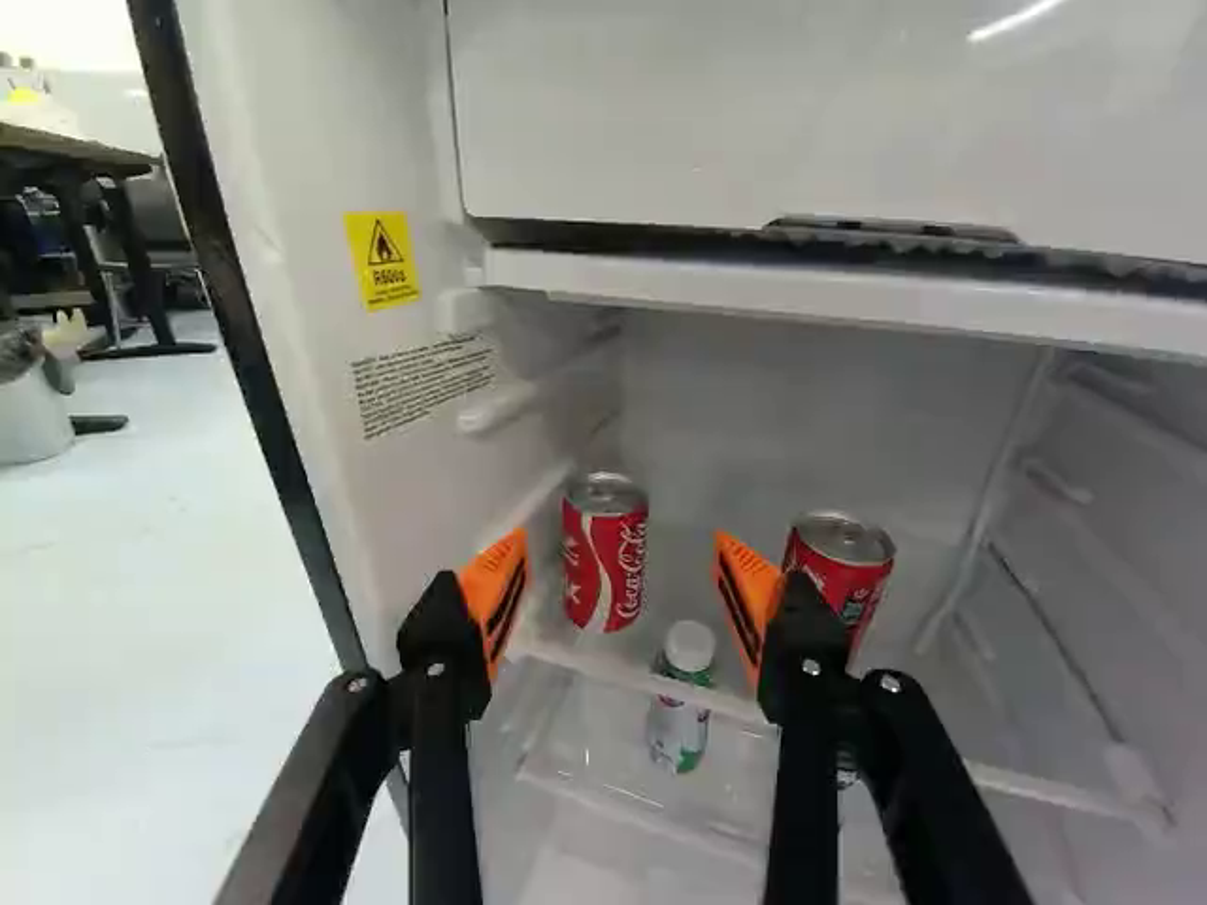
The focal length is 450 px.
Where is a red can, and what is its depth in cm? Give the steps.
Position in the image: (604, 557)
Edges: (604, 472), (604, 632)
Apparent size = 632 − 472 = 160 px
Physical size ≈ 11.2 cm
Distance from the camera = focal length × physical size ÷ apparent size = 450 × 11.2 ÷ 160 = 31.5 cm
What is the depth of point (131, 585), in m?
0.853
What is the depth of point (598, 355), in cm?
40.1
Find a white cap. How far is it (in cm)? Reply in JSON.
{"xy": [691, 647], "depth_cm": 35.5}
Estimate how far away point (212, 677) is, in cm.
68.7
